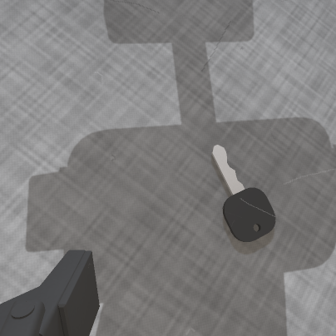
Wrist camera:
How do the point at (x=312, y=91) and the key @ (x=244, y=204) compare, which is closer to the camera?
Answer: The key @ (x=244, y=204), by the look of it.
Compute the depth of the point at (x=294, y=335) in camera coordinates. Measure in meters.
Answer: Maybe 0.154 meters.
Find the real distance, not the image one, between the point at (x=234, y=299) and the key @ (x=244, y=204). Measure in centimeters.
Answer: Looks like 4.6 centimeters.
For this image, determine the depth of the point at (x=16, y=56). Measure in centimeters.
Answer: 17.0 centimeters or so.
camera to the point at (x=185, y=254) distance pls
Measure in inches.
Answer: 6.2 inches.
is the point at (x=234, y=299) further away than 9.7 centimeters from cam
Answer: Yep
